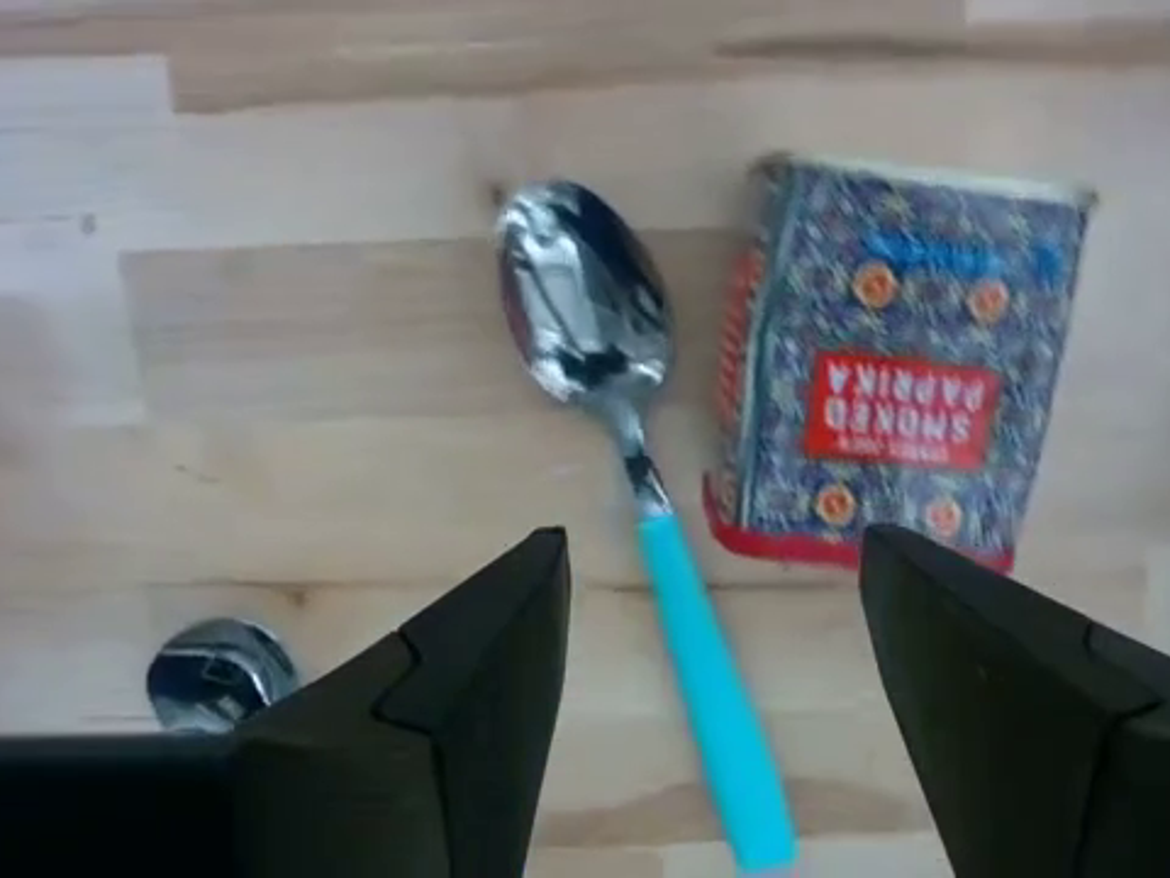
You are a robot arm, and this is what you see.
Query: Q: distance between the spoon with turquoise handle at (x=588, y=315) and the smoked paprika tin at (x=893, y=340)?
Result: 6.9cm.
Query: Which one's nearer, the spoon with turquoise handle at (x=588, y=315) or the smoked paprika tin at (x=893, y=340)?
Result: The smoked paprika tin.
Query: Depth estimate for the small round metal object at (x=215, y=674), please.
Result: 19.9cm.
